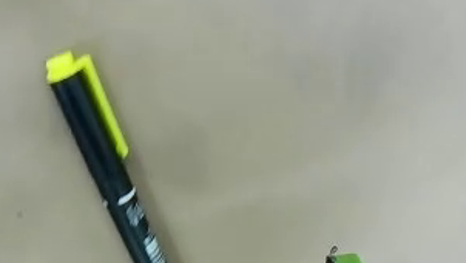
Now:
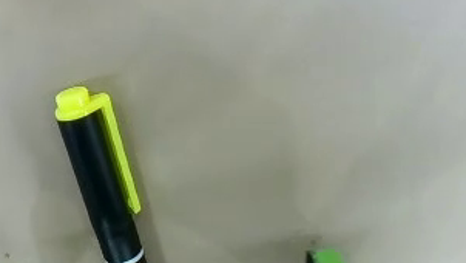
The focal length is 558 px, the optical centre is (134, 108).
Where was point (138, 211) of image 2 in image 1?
[126, 154]
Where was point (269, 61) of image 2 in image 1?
[217, 12]
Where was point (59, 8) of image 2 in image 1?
out of view
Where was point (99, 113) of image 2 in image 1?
[82, 73]
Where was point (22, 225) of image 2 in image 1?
[30, 183]
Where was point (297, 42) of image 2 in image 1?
out of view
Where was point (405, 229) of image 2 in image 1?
[360, 145]
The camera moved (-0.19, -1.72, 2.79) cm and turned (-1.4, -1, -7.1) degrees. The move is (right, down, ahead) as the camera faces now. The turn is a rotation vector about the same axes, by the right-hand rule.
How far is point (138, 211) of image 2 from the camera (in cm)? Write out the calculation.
Match in image 1: (126, 154)
Lens distortion: small
With the camera's turn undone = (126, 154) rotated by (1.4, 1, 7.1) degrees = (131, 140)
Disparity in y = 140 - 211 = -71 px
Pixels from centre = 140 - 108 = 32 px
Depth = (focal length × move down - pixels from centre × move ahead) / disparity = (558 × (-1.72) - 32 × 2.79) / (-71) = (-959.76 - 89.28) / (-71) = -1049.04 / (-71) = 14.8 cm
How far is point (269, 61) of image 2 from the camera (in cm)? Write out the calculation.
Match in image 1: (217, 12)
Lens distortion: small
With the camera's turn undone = (217, 12) rotated by (1.4, 1, 7.1) degrees = (240, 9)
Disparity in y = 9 - 61 = -52 px
Pixels from centre = 9 - 108 = -99 px
Depth = (focal length × move down - pixels from centre × move ahead) / disparity = (558 × (-1.72) - (-99) × 2.79) / (-52) = (-959.76 - (-276.21)) / (-52) = -683.55 / (-52) = 13.1 cm
